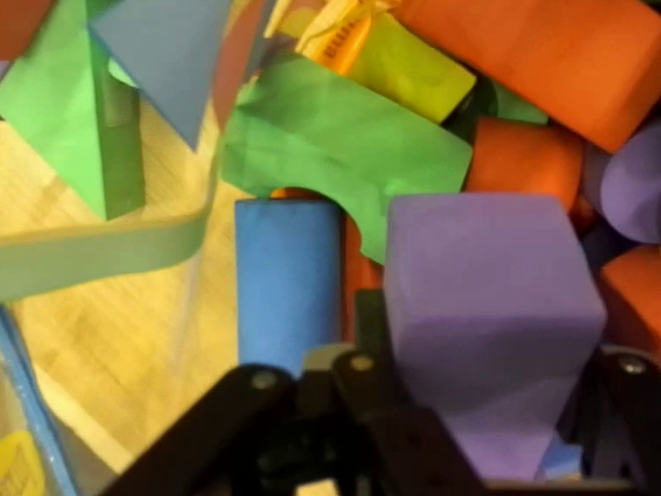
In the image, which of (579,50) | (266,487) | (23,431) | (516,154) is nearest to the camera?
(266,487)

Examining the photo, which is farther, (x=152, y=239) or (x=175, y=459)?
(x=152, y=239)

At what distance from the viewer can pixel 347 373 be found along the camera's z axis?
0.122 meters

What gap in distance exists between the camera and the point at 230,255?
323 mm

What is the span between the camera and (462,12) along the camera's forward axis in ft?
0.576

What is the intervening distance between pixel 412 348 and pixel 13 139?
0.918 feet

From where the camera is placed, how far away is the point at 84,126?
10.81 inches

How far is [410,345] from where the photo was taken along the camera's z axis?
0.124 m

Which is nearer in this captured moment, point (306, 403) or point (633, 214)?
point (306, 403)

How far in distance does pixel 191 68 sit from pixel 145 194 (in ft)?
0.621

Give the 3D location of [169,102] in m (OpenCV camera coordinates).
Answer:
(-0.033, -0.030, 0.135)

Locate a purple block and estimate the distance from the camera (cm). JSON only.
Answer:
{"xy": [495, 269], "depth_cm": 12.8}

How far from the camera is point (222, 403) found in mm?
110

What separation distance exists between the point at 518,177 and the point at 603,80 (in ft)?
0.141

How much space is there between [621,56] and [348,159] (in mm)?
84

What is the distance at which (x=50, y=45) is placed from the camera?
268mm

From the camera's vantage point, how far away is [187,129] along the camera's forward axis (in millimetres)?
142

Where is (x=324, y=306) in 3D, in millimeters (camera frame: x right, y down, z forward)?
(-2, 21, 226)
